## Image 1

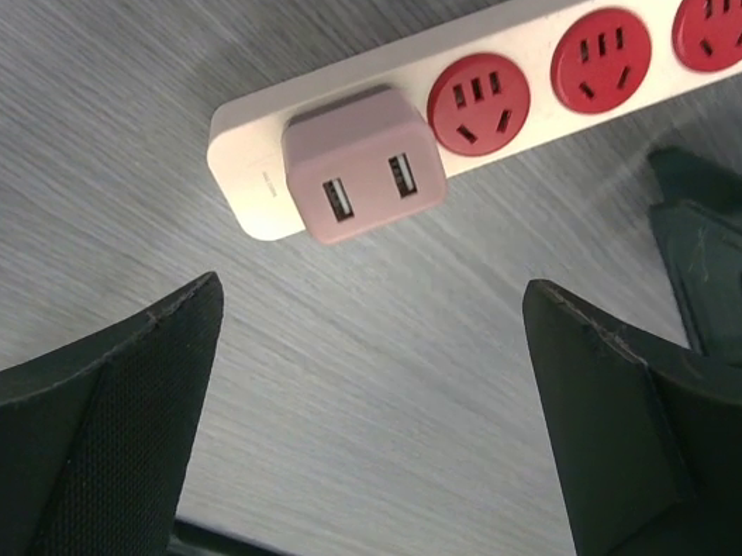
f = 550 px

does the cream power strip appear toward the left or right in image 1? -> right
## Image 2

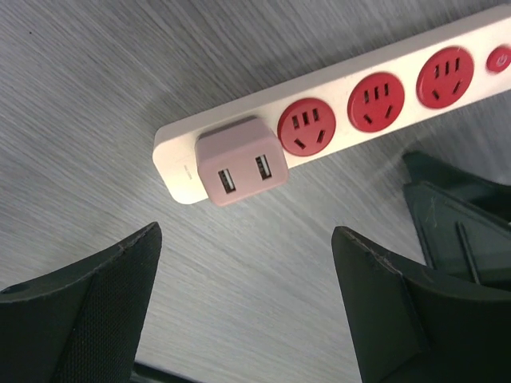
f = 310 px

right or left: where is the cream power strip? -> right
